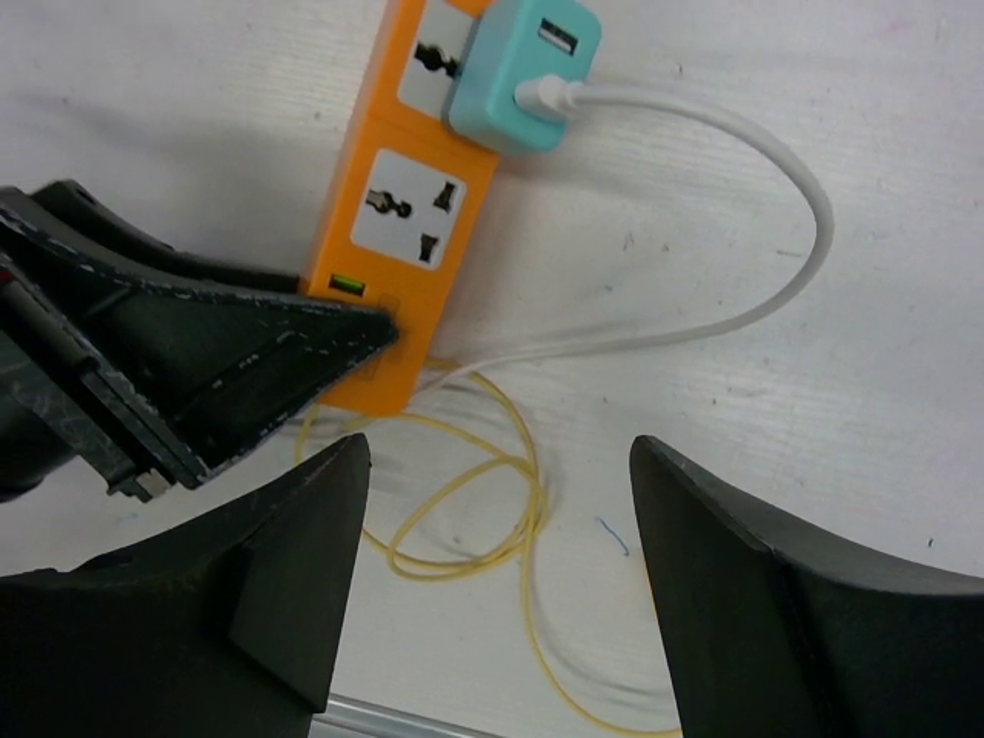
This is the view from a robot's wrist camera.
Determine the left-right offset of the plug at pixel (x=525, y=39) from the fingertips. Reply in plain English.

For the plug at pixel (x=525, y=39): 0.7 cm right.

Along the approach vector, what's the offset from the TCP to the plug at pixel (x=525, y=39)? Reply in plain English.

It's 8.8 cm.

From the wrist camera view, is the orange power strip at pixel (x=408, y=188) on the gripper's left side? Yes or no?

yes

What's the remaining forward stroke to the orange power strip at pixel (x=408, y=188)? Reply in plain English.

About 9.9 cm.

